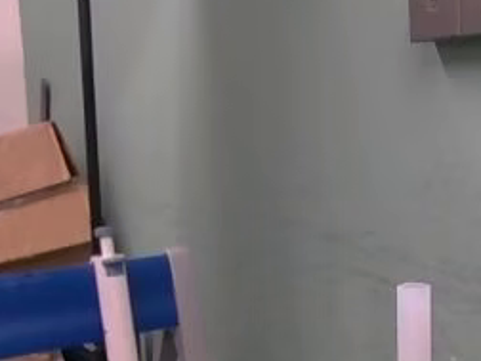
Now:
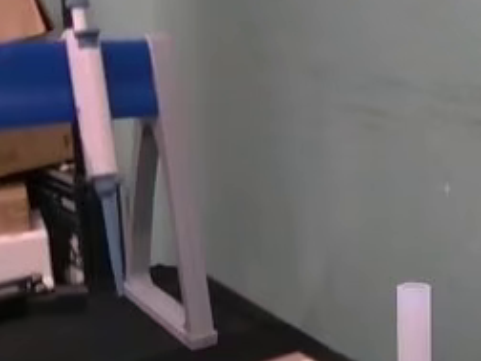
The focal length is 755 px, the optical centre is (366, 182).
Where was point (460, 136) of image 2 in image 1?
[464, 312]
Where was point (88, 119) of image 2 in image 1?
[114, 341]
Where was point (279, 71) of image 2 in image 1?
[292, 233]
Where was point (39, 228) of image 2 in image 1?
out of view
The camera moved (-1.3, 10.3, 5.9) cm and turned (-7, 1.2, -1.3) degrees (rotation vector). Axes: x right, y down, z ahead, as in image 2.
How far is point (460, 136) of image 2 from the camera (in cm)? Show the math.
Same point in image 1: (464, 312)
Lens distortion: small
Without the rotation = (464, 312) rotated by (7, -1.2, 1.3) degrees = (445, 220)
Parallax in y = 220 − 136 = 84 px
Pixels from centre = 220 − 182 = 38 px
Depth = (focal length × move down − pixels from centre × move ahead) ÷ parallax = (755 × 10.3 − 38 × 5.9) ÷ 84 = (7776.5 − 224.2) ÷ 84 = 7552.3 ÷ 84 = 89.9 cm
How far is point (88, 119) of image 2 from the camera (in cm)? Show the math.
Same point in image 1: (114, 341)
Lens distortion: small
Without the rotation = (114, 341) rotated by (7, -1.2, 1.3) degrees = (98, 242)
Parallax in y = 242 − 119 = 123 px
Pixels from centre = 242 − 182 = 60 px
Depth = (focal length × move down − pixels from centre × move ahead) ÷ parallax = (755 × 10.3 − 60 × 5.9) ÷ 123 = (7776.5 − 354) ÷ 123 = 7422.5 ÷ 123 = 60.3 cm
